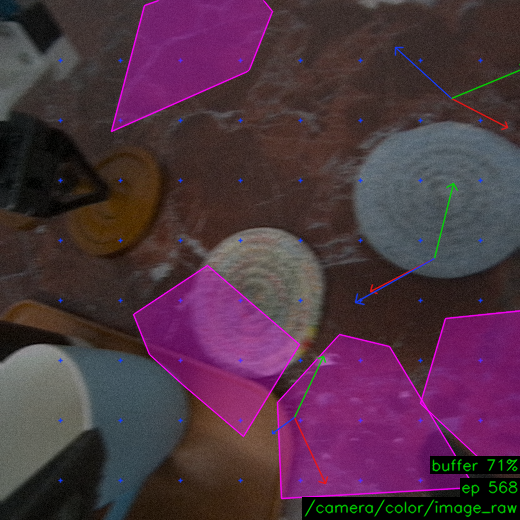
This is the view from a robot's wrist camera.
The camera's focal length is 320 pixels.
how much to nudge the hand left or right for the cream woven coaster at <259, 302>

The left-right offset of the cream woven coaster at <259, 302> with respect to the end effector is 0.4 cm to the right.

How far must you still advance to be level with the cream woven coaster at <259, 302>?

The cream woven coaster at <259, 302> lies ahead of the gripper tips, along the gripper axis, by 13.9 cm.

